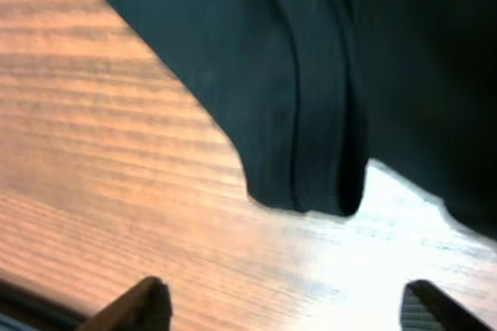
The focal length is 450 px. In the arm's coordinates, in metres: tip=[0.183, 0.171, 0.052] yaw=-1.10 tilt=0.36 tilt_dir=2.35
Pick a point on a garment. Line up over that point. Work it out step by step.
Garment: pixel (468, 36)
Going straight down, the gripper lands at: (348, 158)
Gap right in the picture ≈ 0.028 m
Gap up in the picture ≈ 0.043 m
Picture right, in the arm's axes = (cos(yaw), sin(yaw)) = (cos(-1.10), sin(-1.10)) = (0.454, -0.891)
Picture up, in the arm's axes = (-sin(yaw), cos(yaw)) = (0.891, 0.454)
Move = gap right × picture right + gap up × picture up = 0.028 × (0.454, -0.891) + 0.043 × (0.891, 0.454) = (0.051, -0.005) m
Target = tip + move = (0.183, 0.171) + (0.051, -0.005) = (0.234, 0.166) m
Distance to move = √(0.051² + (-0.005)²) = 0.051 m
Lined up before the move (within 0.02 m)? 0.051 ≥ 0.02, so no
